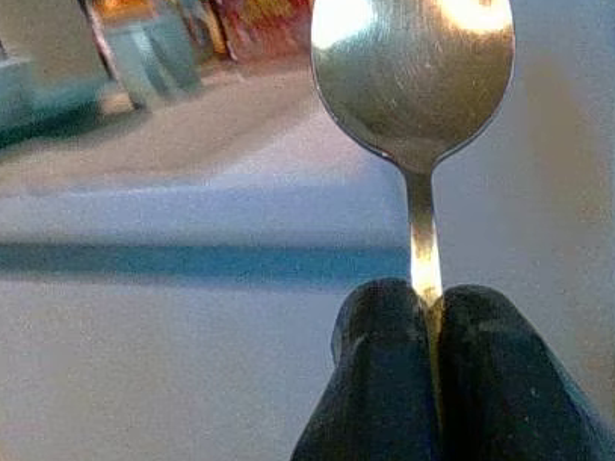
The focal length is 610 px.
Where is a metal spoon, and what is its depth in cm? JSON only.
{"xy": [411, 29], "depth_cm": 11.7}
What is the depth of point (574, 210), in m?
0.220
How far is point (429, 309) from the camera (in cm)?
10.3
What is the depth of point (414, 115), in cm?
11.9
